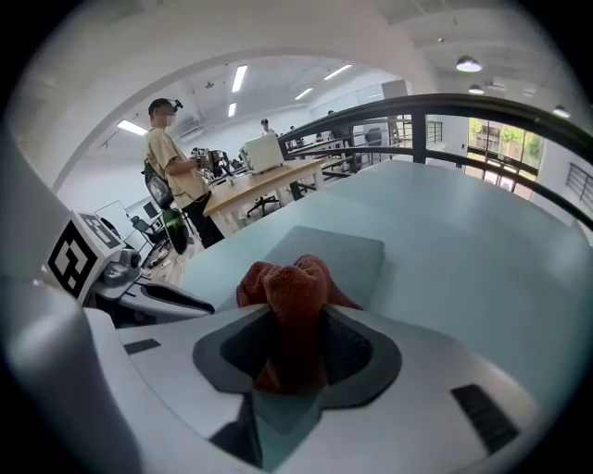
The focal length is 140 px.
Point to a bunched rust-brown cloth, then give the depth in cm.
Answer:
[287,297], 9.0 cm

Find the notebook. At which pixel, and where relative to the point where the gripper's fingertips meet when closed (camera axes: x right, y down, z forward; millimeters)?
(344,250), offset (67, -32, 73)

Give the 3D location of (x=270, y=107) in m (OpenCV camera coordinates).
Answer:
(-1.136, -4.922, 4.242)

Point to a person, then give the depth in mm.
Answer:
[175,168], 756 mm

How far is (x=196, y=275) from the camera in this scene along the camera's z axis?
24.2 centimetres

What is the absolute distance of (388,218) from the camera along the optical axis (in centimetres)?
21.3

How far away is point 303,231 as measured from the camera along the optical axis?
0.234m

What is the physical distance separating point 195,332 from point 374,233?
22.5 cm

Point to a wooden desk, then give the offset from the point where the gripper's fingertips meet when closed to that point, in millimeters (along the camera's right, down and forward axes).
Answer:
[260,180], offset (-234, -388, 717)

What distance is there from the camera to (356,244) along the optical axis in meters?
0.180

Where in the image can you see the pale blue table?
(463, 241)

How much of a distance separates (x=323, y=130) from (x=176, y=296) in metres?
1.140

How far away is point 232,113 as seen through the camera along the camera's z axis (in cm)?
387.9

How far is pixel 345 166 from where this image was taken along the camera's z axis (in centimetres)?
251.7

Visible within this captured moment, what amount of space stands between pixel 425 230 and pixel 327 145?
2314 mm

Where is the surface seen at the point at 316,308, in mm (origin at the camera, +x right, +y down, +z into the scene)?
(12, 54, 93)

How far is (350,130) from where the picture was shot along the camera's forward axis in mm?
1970

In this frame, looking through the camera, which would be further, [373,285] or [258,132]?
[258,132]

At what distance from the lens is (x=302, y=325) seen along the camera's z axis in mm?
88

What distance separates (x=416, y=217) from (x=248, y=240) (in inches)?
12.67

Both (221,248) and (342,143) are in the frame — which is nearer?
(221,248)

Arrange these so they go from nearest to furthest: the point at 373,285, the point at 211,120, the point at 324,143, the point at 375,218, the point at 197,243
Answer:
the point at 373,285 → the point at 375,218 → the point at 324,143 → the point at 197,243 → the point at 211,120
